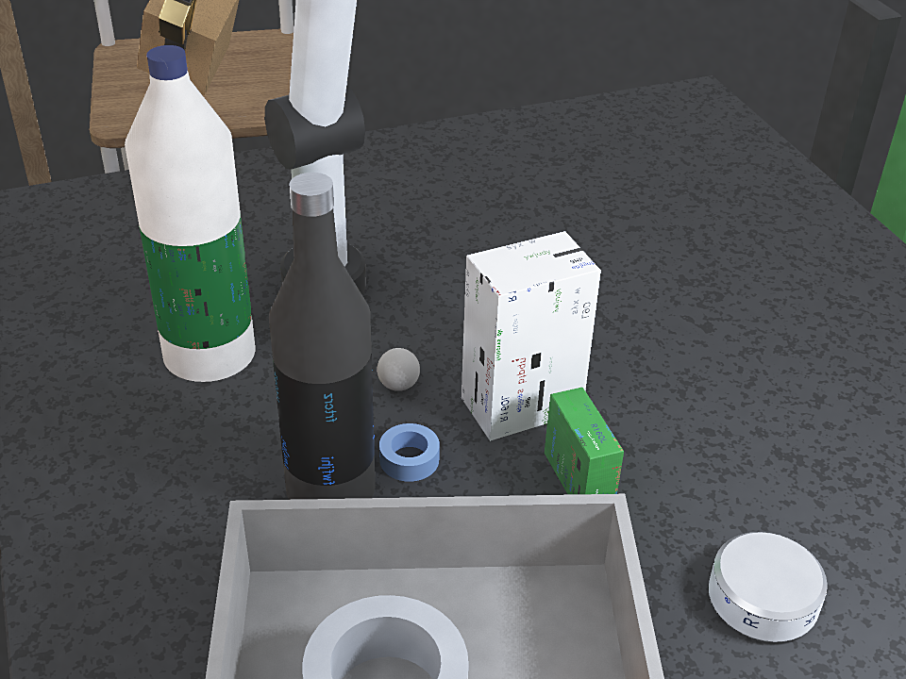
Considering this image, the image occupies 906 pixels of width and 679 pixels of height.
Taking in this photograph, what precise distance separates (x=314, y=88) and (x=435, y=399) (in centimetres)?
30.1

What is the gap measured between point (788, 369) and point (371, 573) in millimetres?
467

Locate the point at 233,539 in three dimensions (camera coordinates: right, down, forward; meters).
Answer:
(-0.160, 0.146, 0.848)

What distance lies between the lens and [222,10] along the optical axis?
126.9 centimetres

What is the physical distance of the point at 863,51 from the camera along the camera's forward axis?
2242mm

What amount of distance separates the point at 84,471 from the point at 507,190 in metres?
0.599

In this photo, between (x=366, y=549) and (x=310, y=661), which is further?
(x=366, y=549)

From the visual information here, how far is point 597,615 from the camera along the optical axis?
0.891 metres

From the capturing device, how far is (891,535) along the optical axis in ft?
3.164

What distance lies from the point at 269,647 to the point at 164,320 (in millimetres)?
337

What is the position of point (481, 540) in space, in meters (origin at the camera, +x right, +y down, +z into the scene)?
(0.022, 0.157, 0.905)

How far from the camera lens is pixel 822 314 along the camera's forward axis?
3.910ft

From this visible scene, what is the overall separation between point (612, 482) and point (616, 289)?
1.042 feet

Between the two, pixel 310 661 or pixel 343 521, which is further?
pixel 343 521

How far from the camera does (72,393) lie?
1075 mm

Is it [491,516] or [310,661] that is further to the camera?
[491,516]

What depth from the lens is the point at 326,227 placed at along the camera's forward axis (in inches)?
31.95

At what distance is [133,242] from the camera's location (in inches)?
49.68

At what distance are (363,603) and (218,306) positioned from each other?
33.4 cm

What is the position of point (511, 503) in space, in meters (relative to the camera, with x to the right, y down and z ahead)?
(0.044, 0.124, 0.882)

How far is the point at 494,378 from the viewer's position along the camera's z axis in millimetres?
991
